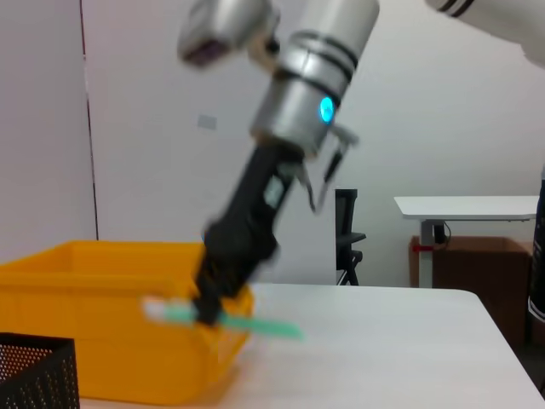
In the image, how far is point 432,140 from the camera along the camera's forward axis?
258.0 centimetres

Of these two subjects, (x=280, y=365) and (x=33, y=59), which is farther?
(x=33, y=59)

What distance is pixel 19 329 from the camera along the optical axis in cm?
46.6

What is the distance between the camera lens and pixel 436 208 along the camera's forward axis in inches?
82.07

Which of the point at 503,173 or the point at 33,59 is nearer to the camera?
the point at 33,59

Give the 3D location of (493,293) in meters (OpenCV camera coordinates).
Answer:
(0.996, 0.382, 2.302)

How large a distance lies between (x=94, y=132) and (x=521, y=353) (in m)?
2.090

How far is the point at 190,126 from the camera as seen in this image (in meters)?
0.819

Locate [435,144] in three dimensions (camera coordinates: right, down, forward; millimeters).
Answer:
(834, -309, 2580)

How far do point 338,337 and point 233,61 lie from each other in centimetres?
44.4

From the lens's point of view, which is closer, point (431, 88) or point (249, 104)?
point (249, 104)

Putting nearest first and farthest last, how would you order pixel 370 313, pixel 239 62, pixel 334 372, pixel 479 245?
pixel 334 372 → pixel 370 313 → pixel 239 62 → pixel 479 245

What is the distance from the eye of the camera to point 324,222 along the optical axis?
81.6 cm

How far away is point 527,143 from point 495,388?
2.355m

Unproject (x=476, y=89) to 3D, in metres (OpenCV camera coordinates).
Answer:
(1.007, -0.567, 2.518)

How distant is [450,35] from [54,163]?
2.251 m

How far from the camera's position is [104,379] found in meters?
0.457

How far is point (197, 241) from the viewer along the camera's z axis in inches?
33.22

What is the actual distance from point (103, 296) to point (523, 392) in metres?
0.369

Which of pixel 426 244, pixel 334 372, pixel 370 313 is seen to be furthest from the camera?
pixel 426 244

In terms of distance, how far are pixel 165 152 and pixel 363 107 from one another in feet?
6.380

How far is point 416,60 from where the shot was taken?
2.542 m

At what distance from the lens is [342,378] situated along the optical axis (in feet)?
1.607
